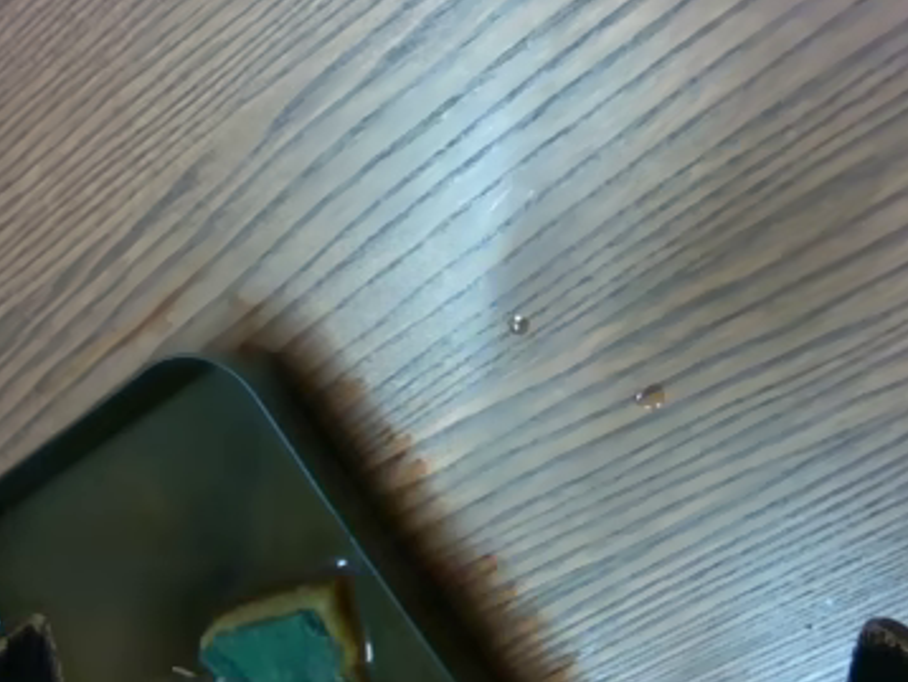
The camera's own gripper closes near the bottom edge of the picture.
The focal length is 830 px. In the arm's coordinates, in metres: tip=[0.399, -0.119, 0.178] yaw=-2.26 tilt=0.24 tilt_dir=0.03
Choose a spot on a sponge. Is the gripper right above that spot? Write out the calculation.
Sponge: at (285, 650)
Going straight down, the gripper lands at: (544, 330)
Gap right in the picture: about -0.083 m
Gap up in the picture: about -0.107 m
Picture right, in the arm's axes = (cos(yaw), sin(yaw)) = (cos(-2.26), sin(-2.26)) = (-0.636, -0.772)
Picture up, in the arm's axes = (-sin(yaw), cos(yaw)) = (0.772, -0.636)
Move = gap right * picture right + gap up * picture up = -0.083 * (-0.636, -0.772) + (-0.107) * (0.772, -0.636) = (-0.030, 0.132) m
Target = tip + move = (0.399, -0.119) + (-0.030, 0.132) = (0.369, 0.013) m
Distance to move = sqrt((-0.030)^2 + 0.132^2) = 0.135 m
Lined up (within 0.02 m)? 0.135 >= 0.02, so no
